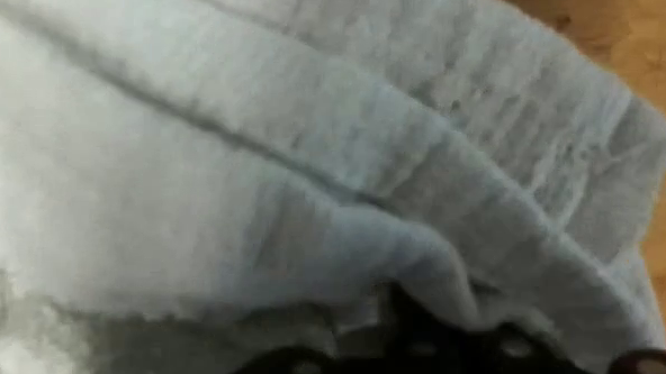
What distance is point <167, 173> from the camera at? 12.0 centimetres
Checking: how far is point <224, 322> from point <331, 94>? 4.1 centimetres
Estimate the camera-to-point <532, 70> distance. 13.6 centimetres
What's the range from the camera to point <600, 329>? 14.0 centimetres
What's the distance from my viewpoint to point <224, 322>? 13.3 centimetres
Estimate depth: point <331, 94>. 12.4 centimetres
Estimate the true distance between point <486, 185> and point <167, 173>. 4.9 centimetres
